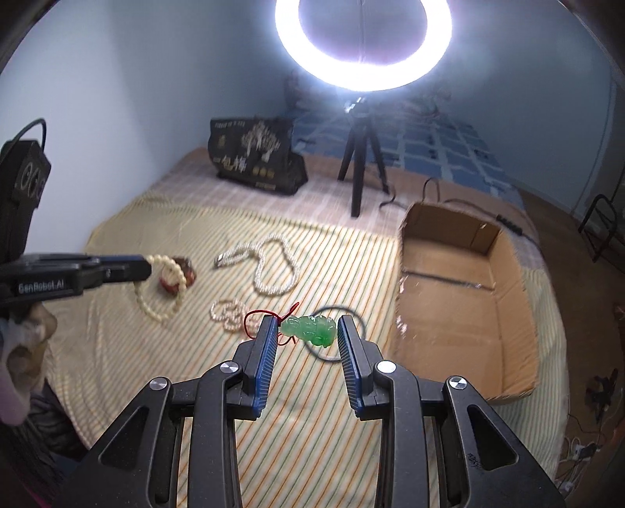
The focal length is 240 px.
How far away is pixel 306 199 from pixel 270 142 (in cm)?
12.9

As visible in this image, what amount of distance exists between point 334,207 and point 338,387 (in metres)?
0.302

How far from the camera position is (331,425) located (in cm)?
19.2

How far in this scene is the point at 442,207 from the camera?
1.006 ft

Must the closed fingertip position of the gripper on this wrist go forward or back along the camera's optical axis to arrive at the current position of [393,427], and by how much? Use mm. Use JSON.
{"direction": "back", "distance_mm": 78}

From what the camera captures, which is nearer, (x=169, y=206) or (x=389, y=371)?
(x=389, y=371)

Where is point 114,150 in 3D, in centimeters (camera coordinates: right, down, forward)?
(-46.7, -26.4, 39.4)

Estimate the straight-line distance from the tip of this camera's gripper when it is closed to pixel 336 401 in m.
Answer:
0.134

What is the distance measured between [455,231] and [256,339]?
344mm

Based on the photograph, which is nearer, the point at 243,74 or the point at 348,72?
the point at 348,72

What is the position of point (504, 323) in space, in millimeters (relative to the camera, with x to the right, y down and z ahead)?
(256, 82, 225)

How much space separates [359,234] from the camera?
36.4 centimetres

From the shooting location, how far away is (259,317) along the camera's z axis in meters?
0.278

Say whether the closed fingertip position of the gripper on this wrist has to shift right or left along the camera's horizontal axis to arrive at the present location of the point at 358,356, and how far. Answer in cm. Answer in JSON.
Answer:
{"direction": "right", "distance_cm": 1.8}

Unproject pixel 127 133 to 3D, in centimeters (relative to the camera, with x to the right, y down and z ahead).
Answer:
(-44.8, -31.5, 40.8)

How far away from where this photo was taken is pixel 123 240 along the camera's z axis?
389 mm

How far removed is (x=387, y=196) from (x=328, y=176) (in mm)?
140

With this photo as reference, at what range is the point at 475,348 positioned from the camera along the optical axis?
0.219 metres

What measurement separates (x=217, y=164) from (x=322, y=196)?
0.263 meters

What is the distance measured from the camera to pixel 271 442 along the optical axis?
0.596 feet

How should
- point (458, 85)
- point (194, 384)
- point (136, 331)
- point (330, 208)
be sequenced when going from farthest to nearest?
point (458, 85), point (330, 208), point (136, 331), point (194, 384)

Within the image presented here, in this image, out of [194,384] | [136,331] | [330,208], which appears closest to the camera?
[194,384]

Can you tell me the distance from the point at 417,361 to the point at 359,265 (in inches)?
5.98

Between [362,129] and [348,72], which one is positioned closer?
[348,72]

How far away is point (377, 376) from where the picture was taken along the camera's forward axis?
7.4cm

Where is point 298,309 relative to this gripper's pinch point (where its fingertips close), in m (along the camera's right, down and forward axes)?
(-0.012, 0.023, 0.154)

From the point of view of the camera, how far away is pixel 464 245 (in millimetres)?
326
